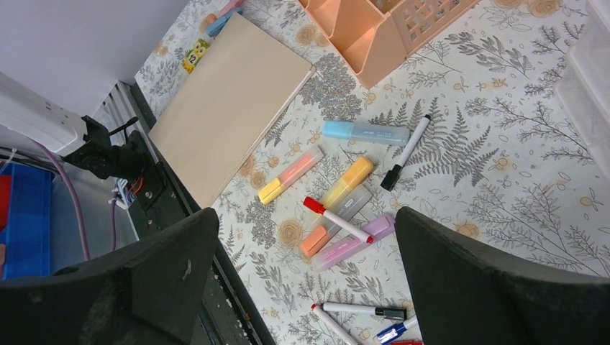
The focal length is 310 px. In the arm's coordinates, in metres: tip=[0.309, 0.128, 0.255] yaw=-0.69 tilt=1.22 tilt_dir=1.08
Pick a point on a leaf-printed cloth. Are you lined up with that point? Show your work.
Leaf-printed cloth: pixel (503, 179)
Spot straight below the gripper: (415, 246)
Error right in the image: about 0.099 m
Error up in the image: about 0.066 m
Image right, in the arm's axes = (cos(yaw), sin(yaw)) = (cos(-0.69), sin(-0.69)) = (0.771, -0.637)
Image up, in the arm's axes = (-sin(yaw), cos(yaw)) = (0.637, 0.771)
Move = error right * image right + error up * image up = 0.099 * (0.771, -0.637) + 0.066 * (0.637, 0.771) = (0.118, -0.012) m
New position = tip + move = (0.309, 0.128) + (0.118, -0.012) = (0.427, 0.116) m
Distance to move = sqrt(0.118^2 + (-0.012)^2) = 0.119 m
Lined up (within 0.02 m)? 0.119 >= 0.02, so no
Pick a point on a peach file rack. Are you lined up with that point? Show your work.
Peach file rack: pixel (357, 23)
Spot straight below the gripper: (415, 246)
Error right in the image: about -0.041 m
Error up in the image: about 0.307 m
Image right, in the arm's axes = (cos(yaw), sin(yaw)) = (cos(-0.69), sin(-0.69)) = (0.771, -0.637)
Image up, in the arm's axes = (-sin(yaw), cos(yaw)) = (0.637, 0.771)
Move = error right * image right + error up * image up = -0.041 * (0.771, -0.637) + 0.307 * (0.637, 0.771) = (0.164, 0.263) m
New position = tip + move = (0.309, 0.128) + (0.164, 0.263) = (0.473, 0.391) m
Distance to move = sqrt(0.164^2 + 0.263^2) = 0.310 m
Lined up (within 0.02 m)? 0.310 >= 0.02, so no
